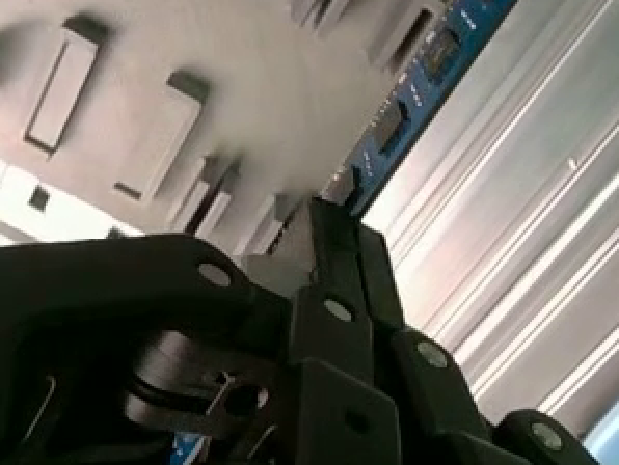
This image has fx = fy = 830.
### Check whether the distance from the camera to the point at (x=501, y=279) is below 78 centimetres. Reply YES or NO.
YES

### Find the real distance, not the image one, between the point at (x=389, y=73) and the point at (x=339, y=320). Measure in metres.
~0.242 metres

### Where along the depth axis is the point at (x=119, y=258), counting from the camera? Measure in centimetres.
~10.7 centimetres

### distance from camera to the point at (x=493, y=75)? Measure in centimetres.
~35.9 centimetres

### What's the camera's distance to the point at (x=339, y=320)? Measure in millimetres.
~123 millimetres

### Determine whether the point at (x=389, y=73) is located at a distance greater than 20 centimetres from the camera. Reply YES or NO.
YES

